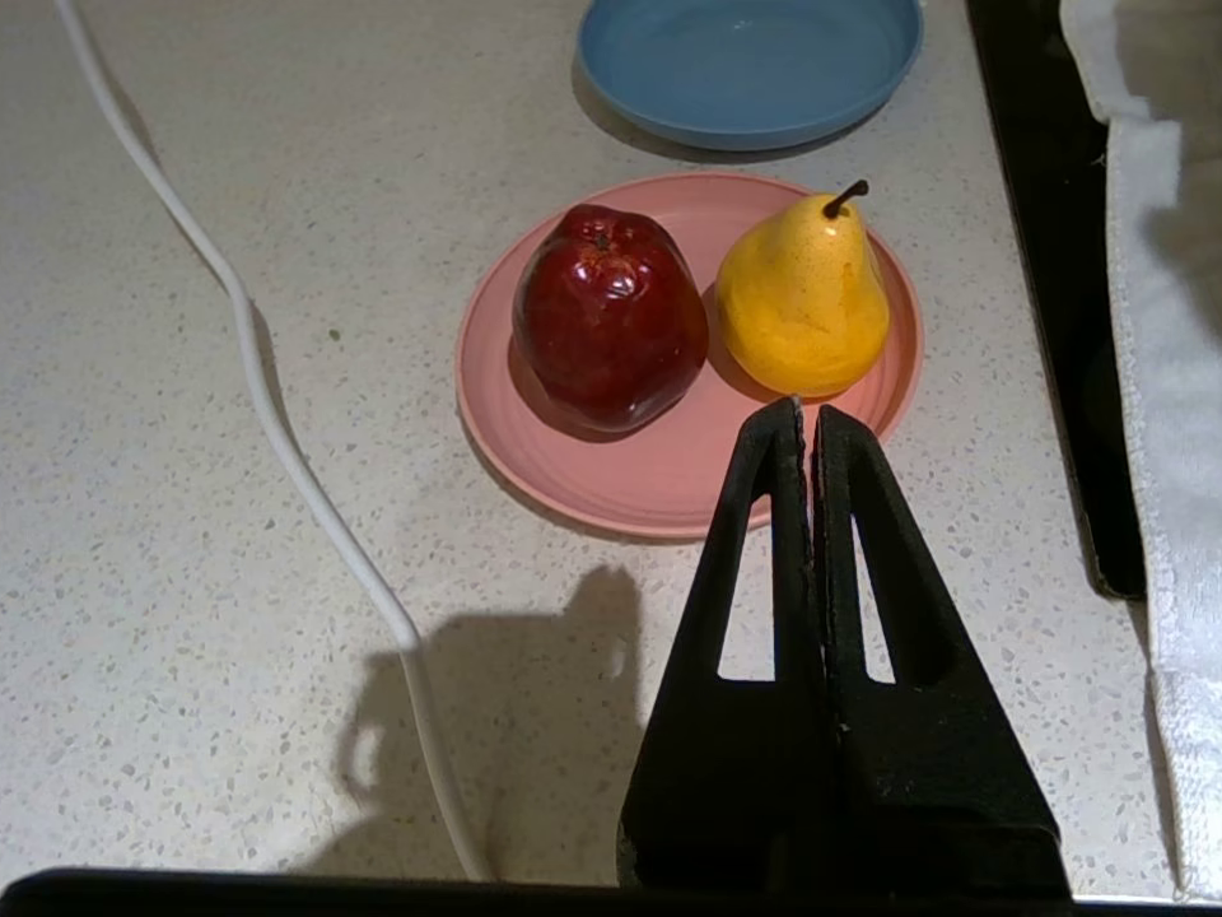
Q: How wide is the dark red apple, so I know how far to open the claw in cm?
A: 6.6
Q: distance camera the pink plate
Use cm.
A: 32.8
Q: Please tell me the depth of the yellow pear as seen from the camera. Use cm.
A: 29.4
